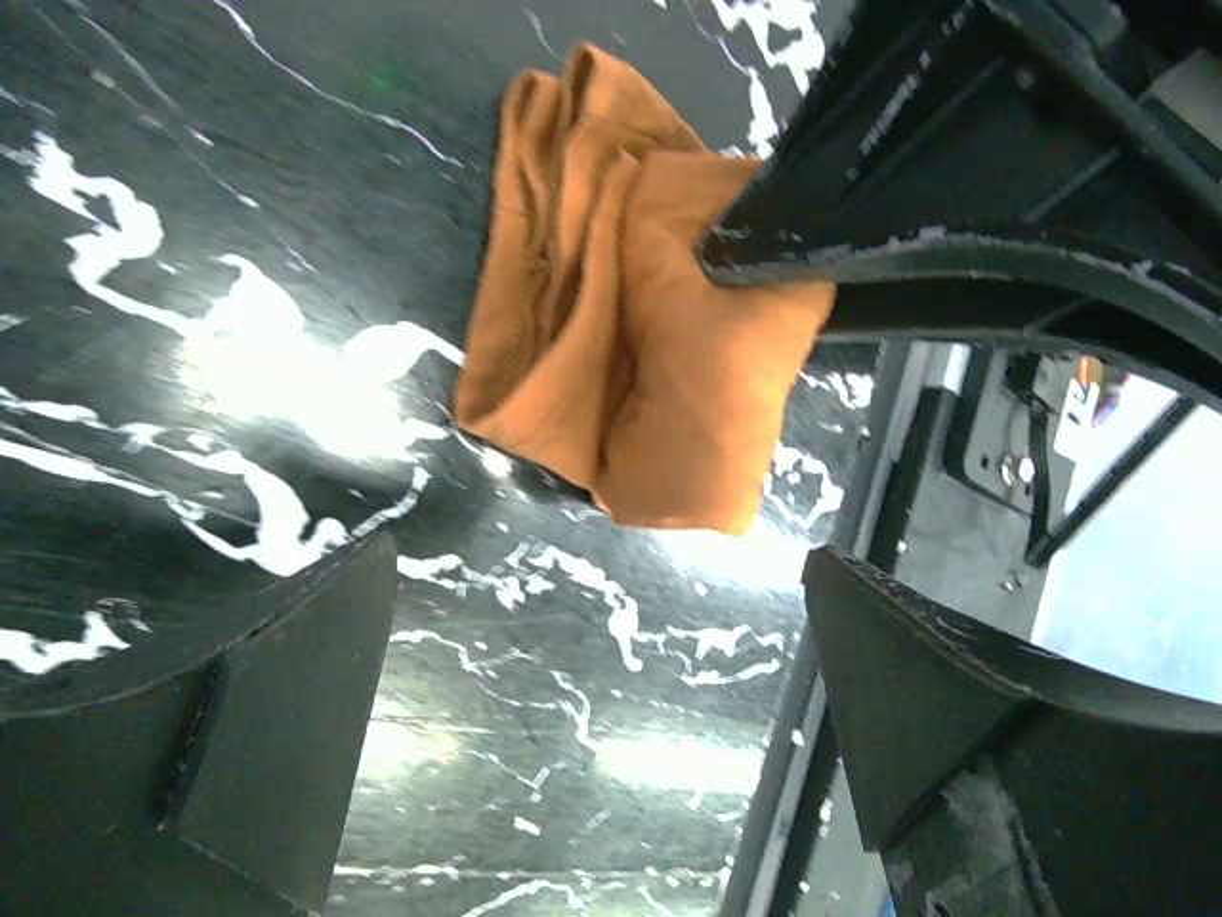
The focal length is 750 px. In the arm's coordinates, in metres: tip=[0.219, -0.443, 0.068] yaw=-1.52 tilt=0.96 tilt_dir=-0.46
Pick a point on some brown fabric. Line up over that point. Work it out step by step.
Brown fabric: pixel (617, 371)
Going straight down, the gripper lands at: (486, 527)
Offset right in the picture ≈ 0.027 m
Offset up in the picture ≈ 0.040 m
Picture right, in the arm's axes = (cos(yaw), sin(yaw)) = (cos(-1.52), sin(-1.52)) = (0.051, -0.999)
Picture up, in the arm's axes = (-sin(yaw), cos(yaw)) = (0.999, 0.051)
Move = offset right × picture right + offset up × picture up = 0.027 × (0.051, -0.999) + 0.040 × (0.999, 0.051) = (0.041, -0.025) m
Goal = tip + move = (0.219, -0.443) + (0.041, -0.025) = (0.260, -0.468) m
Length of the move = √(0.041² + (-0.025)²) = 0.048 m
Already lined up (within 0.02 m)? 0.048 ≥ 0.02, so no
